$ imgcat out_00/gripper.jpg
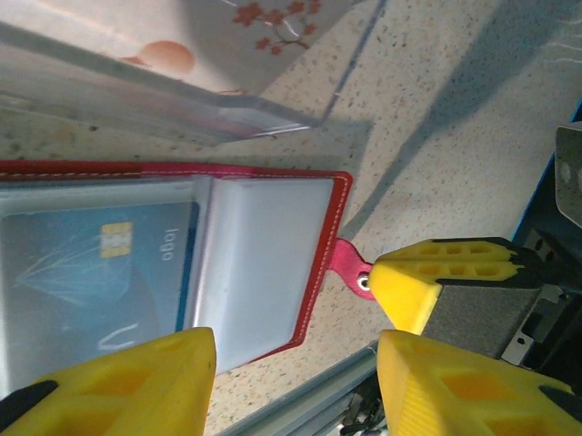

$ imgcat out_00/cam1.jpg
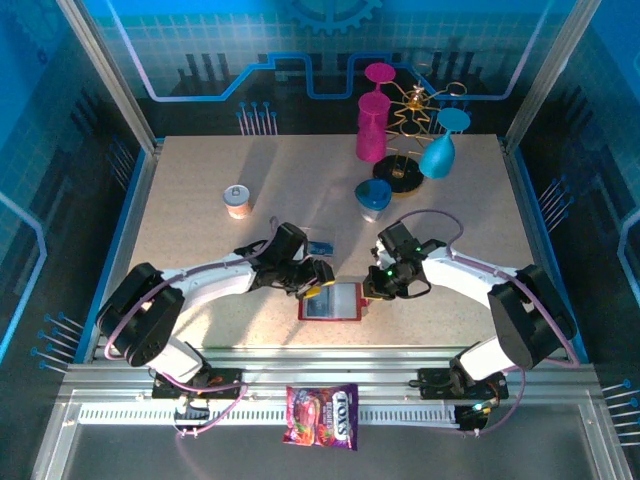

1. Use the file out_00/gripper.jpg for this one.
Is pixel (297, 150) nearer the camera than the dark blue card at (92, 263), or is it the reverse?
The dark blue card at (92, 263)
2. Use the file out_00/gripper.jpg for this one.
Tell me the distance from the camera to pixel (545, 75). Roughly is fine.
333 millimetres
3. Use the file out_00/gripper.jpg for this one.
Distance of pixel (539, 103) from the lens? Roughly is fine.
357 millimetres
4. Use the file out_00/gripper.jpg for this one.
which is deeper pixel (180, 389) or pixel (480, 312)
Pixel (480, 312)
